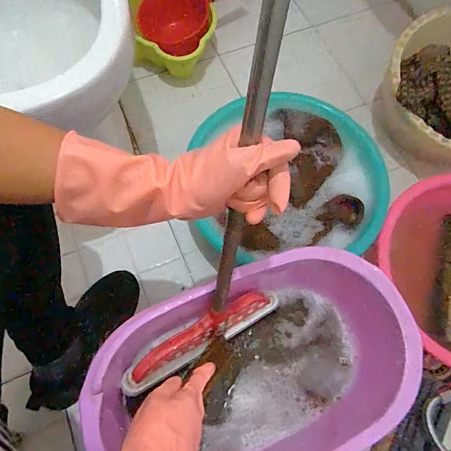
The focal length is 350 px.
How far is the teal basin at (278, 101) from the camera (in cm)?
78.1
